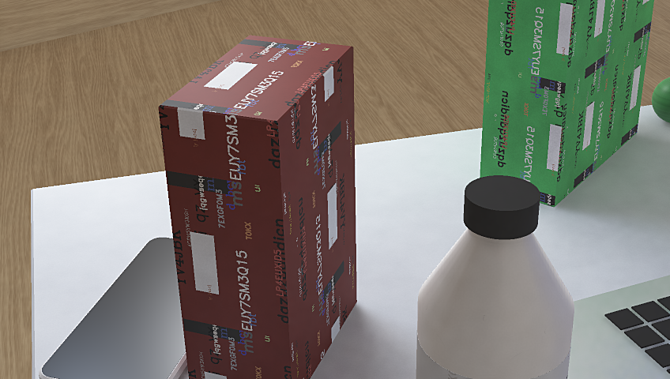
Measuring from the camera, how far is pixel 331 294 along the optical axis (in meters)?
0.59

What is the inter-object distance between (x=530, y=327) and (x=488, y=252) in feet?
0.11

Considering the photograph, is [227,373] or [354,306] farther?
[354,306]

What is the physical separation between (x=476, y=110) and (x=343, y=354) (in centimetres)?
208.8

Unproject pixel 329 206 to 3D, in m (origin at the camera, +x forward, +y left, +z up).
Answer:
(0.566, 0.003, -0.009)

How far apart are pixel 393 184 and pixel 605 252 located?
17.2 cm

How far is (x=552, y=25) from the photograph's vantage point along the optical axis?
2.258 ft

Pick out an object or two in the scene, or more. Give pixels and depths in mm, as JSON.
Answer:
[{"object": "bottle", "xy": [495, 294], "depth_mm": 406}]

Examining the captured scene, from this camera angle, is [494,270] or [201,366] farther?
[201,366]

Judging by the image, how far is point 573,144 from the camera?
742mm

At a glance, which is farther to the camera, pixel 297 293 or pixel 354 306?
pixel 354 306

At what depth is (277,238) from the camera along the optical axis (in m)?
0.51

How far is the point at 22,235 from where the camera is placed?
212.4 centimetres

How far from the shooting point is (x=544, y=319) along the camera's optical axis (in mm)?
410

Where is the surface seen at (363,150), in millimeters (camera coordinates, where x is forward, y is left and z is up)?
(837, -23, 32)

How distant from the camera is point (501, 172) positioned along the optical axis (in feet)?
2.50

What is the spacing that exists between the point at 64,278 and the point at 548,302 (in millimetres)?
375

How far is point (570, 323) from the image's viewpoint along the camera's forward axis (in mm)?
420
